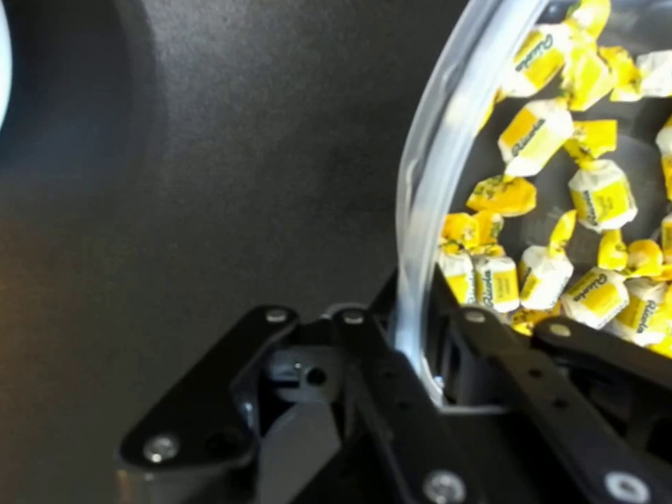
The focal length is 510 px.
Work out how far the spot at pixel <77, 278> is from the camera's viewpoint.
21.6 cm from the camera.
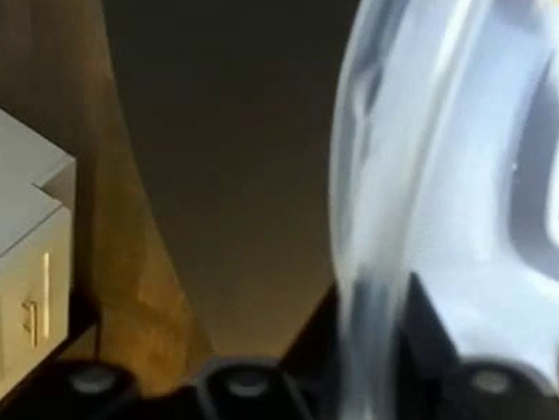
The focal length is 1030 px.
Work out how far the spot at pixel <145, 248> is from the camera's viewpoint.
212.5 cm from the camera.
